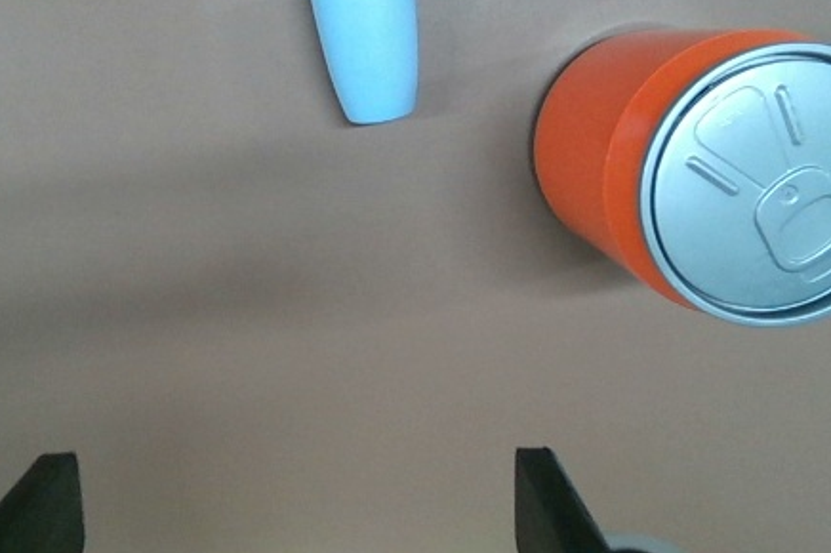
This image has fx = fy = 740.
Counting pixel columns from the left edge, does the grey pull-tab lid come after the middle column?

Yes

Which side of the photo, bottom or top, should a crop start from so that the cup disappears before the grey pull-tab lid?

Top

Would a leftward sideways sweep of the gripper, in the camera's view, be the direction that could clip the grey pull-tab lid?

No

